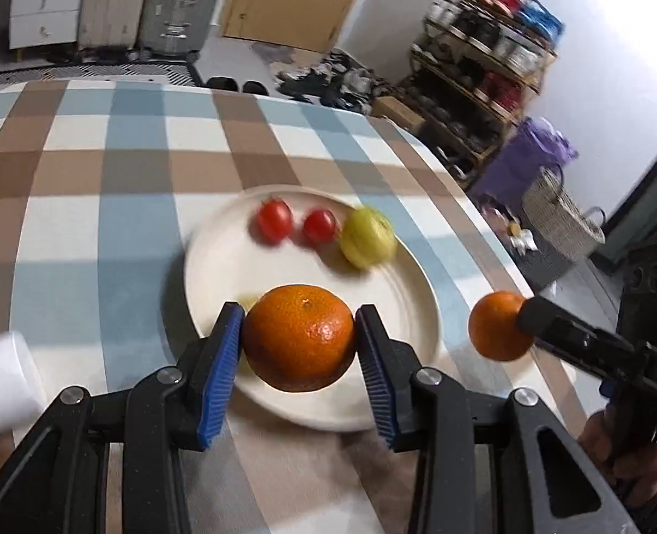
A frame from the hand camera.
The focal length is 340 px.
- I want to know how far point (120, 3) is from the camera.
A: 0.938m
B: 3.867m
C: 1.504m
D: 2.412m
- A
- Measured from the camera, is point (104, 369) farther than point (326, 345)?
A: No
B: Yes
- B
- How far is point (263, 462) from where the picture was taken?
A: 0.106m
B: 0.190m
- B
